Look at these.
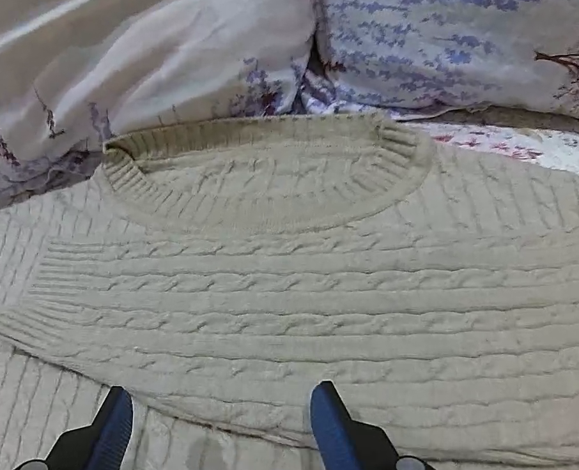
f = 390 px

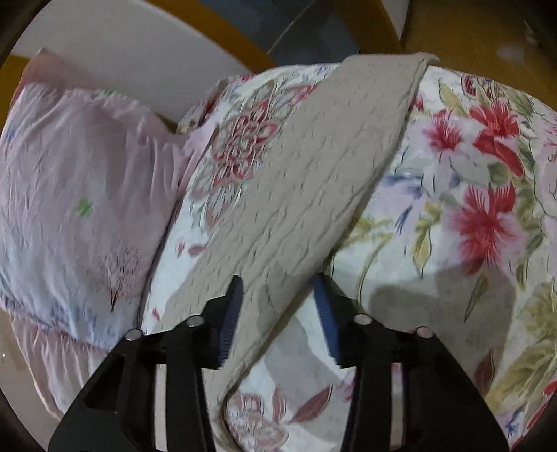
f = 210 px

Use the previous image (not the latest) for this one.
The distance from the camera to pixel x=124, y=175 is 10.1 inches.
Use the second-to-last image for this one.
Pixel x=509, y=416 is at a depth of 4.8 inches.
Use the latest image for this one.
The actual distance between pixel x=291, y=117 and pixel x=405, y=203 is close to 4.3 inches.
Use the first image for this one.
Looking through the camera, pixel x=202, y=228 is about 8.4 inches away.
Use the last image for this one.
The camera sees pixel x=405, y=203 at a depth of 3.5 inches.
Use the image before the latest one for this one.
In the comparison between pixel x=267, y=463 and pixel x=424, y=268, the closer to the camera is pixel x=267, y=463.
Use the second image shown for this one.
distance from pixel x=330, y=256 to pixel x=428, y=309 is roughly 2.2 inches
